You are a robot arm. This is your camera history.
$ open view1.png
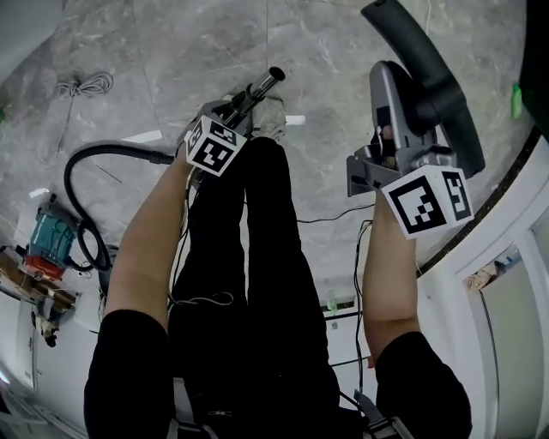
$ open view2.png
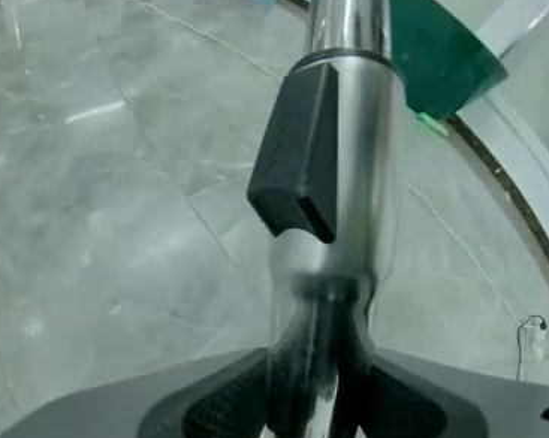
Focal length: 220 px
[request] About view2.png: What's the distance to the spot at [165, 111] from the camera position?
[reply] Around 48.9 centimeters
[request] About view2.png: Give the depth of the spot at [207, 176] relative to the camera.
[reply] Around 43.2 centimeters
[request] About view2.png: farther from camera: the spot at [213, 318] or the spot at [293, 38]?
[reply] The spot at [293, 38]
